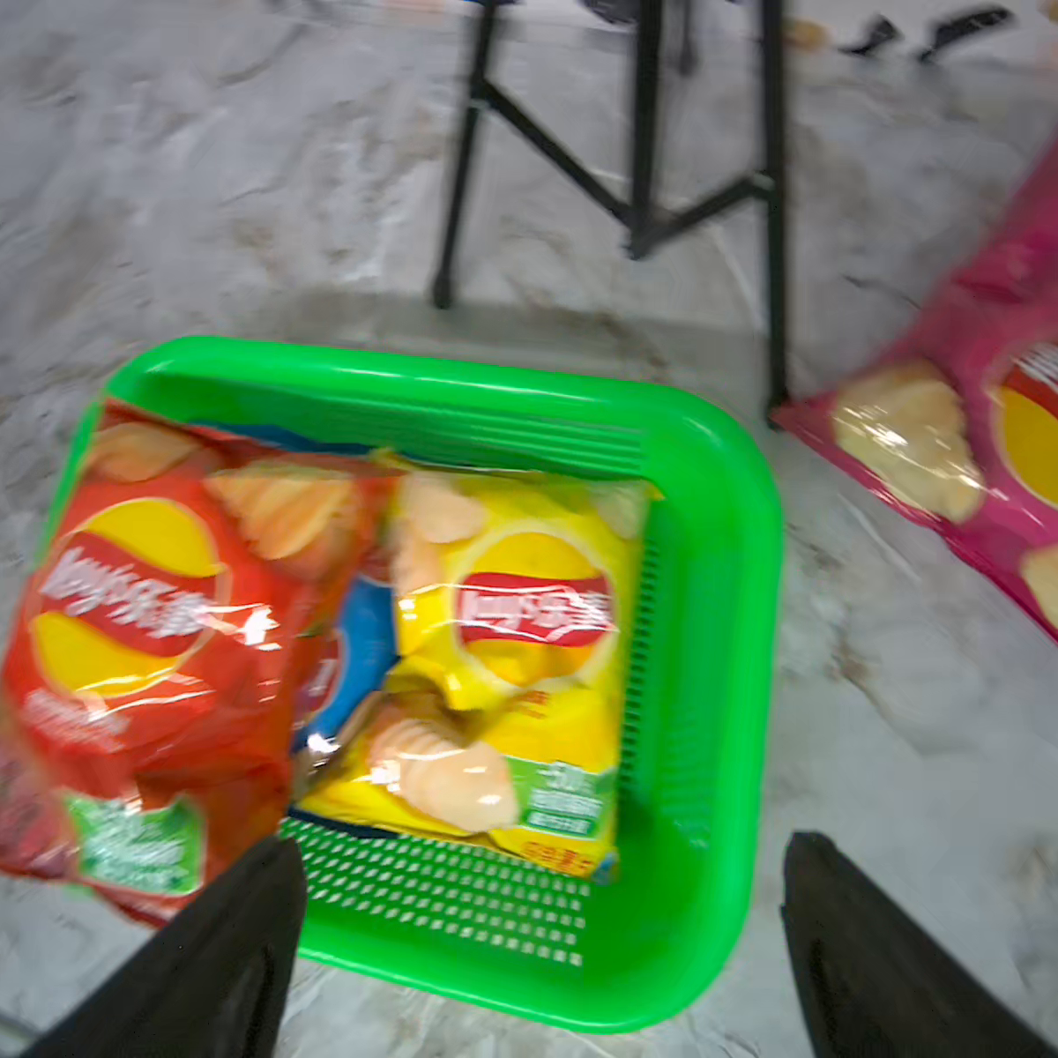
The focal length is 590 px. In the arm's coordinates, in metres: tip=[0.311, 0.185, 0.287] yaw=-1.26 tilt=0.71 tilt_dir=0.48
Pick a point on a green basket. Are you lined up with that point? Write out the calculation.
Green basket: pixel (452, 920)
Going straight down, the gripper lands at: (602, 742)
Error right in the image ≈ -0.073 m
Error up in the image ≈ -0.076 m
Image right, in the arm's axes = (cos(yaw), sin(yaw)) = (cos(-1.26), sin(-1.26)) = (0.306, -0.952)
Image up, in the arm's axes = (-sin(yaw), cos(yaw)) = (0.952, 0.306)
Move = error right * image right + error up * image up = -0.073 * (0.306, -0.952) + (-0.076) * (0.952, 0.306) = (-0.095, 0.046) m
Goal = tip + move = (0.311, 0.185) + (-0.095, 0.046) = (0.216, 0.231) m
Length of the move = sqrt((-0.095)^2 + 0.046^2) = 0.106 m
Lined up (within 0.02 m)? 0.106 >= 0.02, so no
